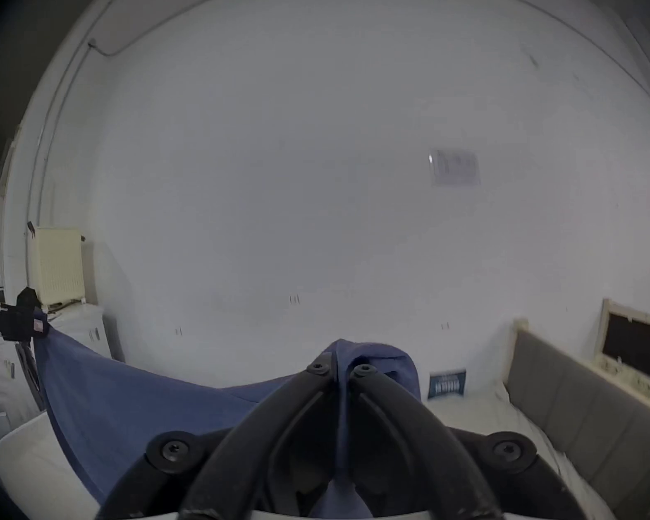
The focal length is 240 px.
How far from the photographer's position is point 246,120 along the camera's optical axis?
0.92 m

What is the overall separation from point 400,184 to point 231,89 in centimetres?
94.6

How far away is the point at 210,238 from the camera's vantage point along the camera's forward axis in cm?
97.0

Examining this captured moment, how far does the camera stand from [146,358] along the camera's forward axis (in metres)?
1.08

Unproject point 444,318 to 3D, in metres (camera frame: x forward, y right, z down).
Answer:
(0.852, 0.483, 0.241)

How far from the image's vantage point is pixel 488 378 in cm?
81.9

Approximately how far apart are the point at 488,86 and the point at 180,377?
2.21 meters

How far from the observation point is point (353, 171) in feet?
2.86

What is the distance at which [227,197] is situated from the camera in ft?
3.11

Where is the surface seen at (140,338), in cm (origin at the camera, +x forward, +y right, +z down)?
(108.2, -110.9, 46.5)

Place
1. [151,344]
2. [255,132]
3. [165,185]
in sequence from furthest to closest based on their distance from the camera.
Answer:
[151,344], [165,185], [255,132]

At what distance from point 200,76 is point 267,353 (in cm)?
149.5

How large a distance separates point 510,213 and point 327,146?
83.9 cm

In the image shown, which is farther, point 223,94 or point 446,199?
point 223,94

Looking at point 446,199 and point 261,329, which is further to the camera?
point 261,329

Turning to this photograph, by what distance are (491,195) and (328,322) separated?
2.843 feet

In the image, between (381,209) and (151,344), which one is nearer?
(381,209)

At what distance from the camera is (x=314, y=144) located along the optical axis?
0.88 m

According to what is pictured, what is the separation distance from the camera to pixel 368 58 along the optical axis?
32.26 inches

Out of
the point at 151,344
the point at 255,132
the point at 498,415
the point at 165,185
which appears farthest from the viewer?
the point at 151,344

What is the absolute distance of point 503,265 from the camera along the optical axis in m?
0.81

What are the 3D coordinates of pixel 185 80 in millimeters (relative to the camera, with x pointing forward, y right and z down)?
(948, -837, -1028)

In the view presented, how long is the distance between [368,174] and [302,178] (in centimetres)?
26.4
